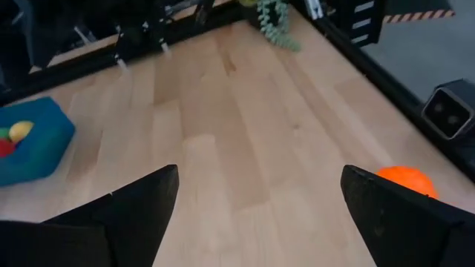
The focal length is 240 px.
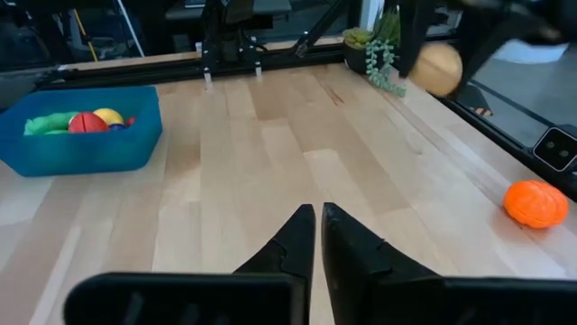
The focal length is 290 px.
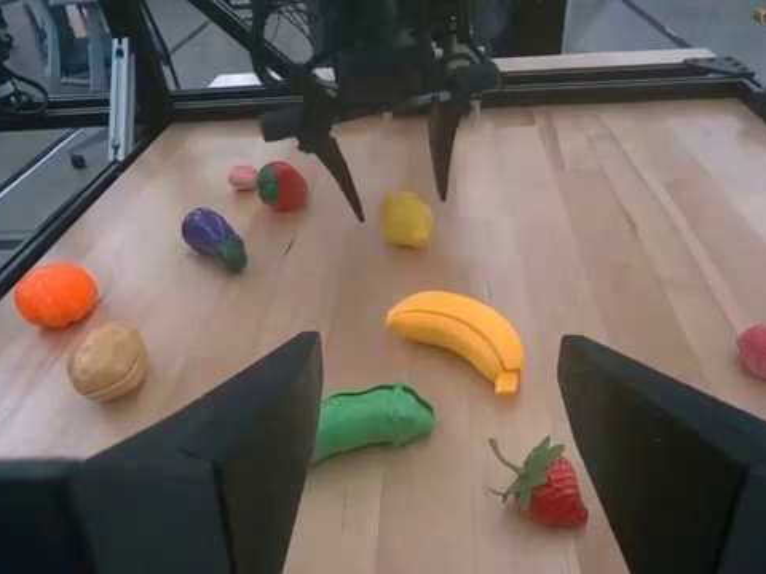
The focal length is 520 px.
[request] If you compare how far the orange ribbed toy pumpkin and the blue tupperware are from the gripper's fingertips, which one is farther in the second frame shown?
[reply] The blue tupperware
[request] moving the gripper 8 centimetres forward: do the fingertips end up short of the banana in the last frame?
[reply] Yes
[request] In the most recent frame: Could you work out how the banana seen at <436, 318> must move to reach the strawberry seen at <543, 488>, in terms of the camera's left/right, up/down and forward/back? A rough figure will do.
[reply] Right: 4 centimetres, then down: 7 centimetres, then back: 9 centimetres
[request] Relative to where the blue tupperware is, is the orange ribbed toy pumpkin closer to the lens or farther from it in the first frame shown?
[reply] Closer
